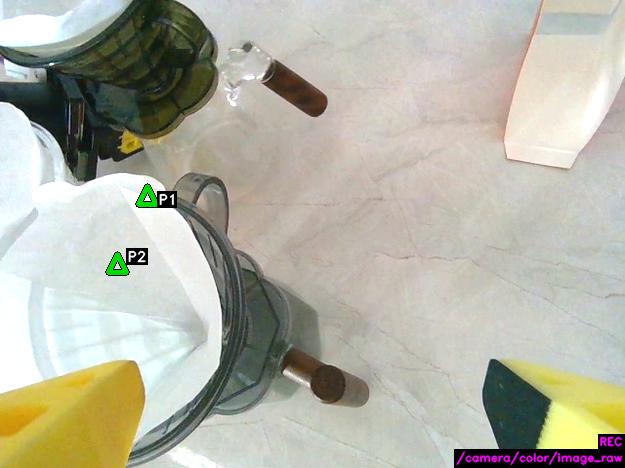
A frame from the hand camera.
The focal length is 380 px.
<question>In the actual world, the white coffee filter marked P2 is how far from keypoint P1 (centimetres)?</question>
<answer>About 4 cm</answer>
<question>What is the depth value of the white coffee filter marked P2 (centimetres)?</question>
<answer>About 17 cm</answer>
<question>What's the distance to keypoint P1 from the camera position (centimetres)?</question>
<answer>About 15 cm</answer>
